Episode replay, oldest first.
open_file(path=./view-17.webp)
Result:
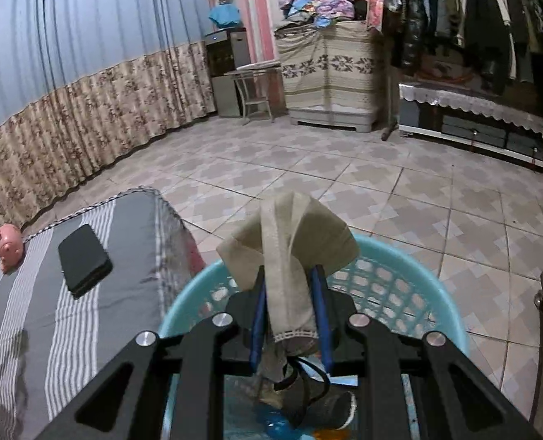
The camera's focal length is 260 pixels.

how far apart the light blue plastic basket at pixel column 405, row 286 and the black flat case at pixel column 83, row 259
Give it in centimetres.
40.8 centimetres

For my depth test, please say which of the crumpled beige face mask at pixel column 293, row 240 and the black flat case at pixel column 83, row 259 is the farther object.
the black flat case

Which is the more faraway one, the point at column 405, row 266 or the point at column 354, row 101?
the point at column 354, row 101

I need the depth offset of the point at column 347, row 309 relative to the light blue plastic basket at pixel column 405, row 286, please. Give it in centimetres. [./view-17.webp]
-13.4 centimetres

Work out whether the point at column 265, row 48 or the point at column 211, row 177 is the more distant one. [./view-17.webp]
the point at column 265, row 48

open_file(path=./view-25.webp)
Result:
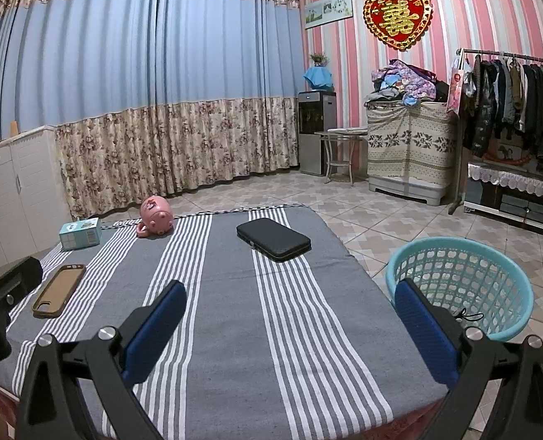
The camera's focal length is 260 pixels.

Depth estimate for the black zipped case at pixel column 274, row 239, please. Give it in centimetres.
47.1 centimetres

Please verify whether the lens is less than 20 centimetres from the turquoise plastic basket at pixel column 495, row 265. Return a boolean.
false

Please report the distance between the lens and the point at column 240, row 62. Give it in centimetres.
250.1 centimetres

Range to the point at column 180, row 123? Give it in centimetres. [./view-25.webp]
237.6 centimetres

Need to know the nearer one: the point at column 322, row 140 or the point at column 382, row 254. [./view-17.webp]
the point at column 382, row 254

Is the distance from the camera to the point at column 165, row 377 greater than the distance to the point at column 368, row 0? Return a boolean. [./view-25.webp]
false

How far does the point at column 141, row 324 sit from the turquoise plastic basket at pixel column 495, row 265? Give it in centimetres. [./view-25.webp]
50.9 centimetres

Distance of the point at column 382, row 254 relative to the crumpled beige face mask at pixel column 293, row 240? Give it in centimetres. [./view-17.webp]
15.7 centimetres

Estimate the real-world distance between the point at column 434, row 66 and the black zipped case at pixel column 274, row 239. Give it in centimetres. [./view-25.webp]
252.0 centimetres

